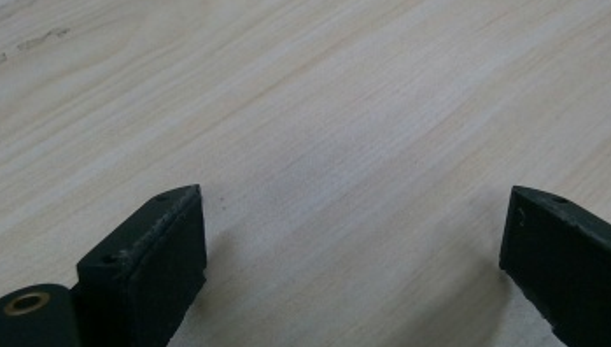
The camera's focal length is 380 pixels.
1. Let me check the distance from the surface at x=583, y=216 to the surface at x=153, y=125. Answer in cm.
12.2
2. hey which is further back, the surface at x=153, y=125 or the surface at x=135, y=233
surface at x=153, y=125
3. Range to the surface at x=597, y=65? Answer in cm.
13.2
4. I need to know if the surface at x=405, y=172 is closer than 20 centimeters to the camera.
yes
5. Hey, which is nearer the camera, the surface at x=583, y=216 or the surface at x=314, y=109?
surface at x=583, y=216
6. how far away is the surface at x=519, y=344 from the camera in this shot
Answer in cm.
9.4
